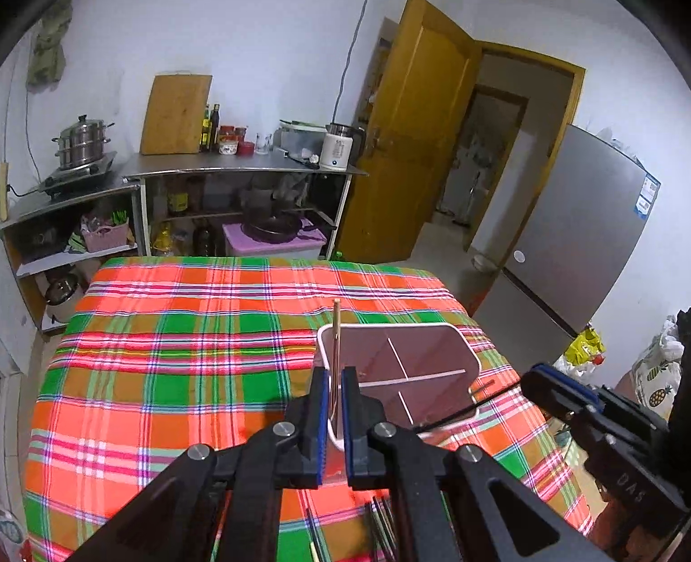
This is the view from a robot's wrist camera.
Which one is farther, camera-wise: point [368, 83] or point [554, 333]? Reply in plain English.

Of point [368, 83] and point [554, 333], the one farther from the camera is point [368, 83].

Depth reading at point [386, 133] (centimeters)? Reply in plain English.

The distance from the camera to point [386, 133] is 145 centimetres.

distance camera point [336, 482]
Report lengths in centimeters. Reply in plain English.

The camera sees point [336, 482] at a depth of 23 centimetres.

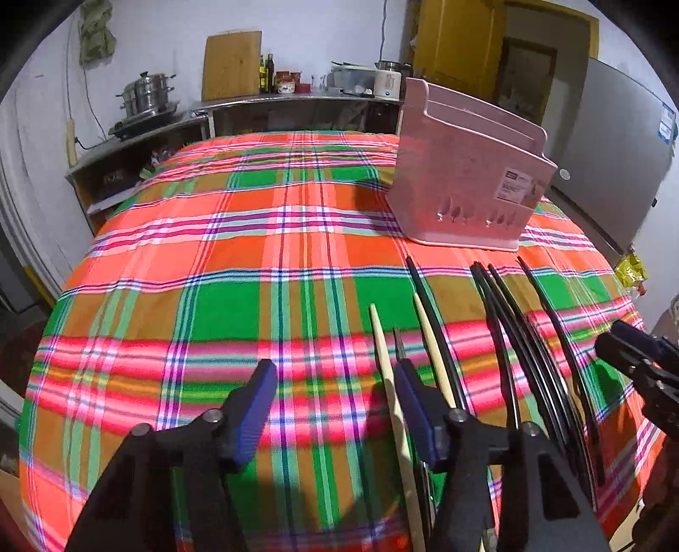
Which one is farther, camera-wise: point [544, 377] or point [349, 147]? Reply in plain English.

Of point [544, 377] and point [349, 147], the one farther from the camera is point [349, 147].

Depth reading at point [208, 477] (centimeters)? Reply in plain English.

The distance from the camera to point [208, 477] is 5 centimetres.

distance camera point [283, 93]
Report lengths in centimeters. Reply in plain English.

The camera sees point [283, 93] at a depth of 108 centimetres.

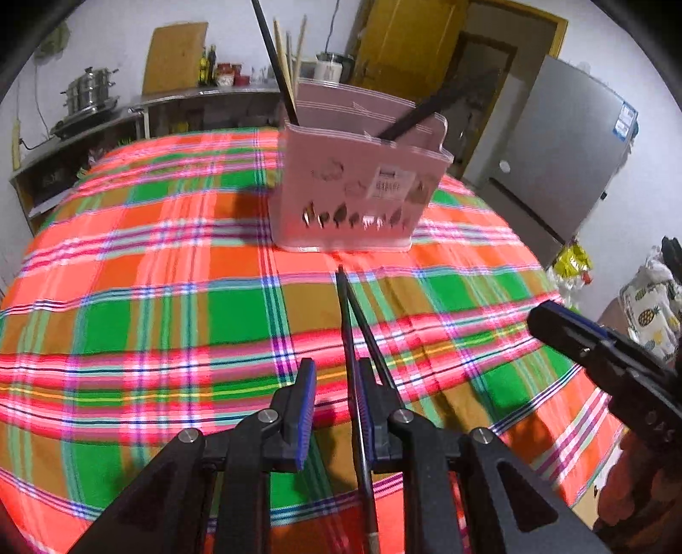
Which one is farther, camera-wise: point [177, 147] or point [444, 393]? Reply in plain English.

Of point [177, 147] and point [444, 393], the one farther from the camera is point [177, 147].

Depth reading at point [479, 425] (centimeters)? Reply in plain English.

The distance from the camera to point [479, 425] is 16 centimetres.

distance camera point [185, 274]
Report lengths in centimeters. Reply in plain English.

The camera sees point [185, 274] at a depth of 18 centimetres.

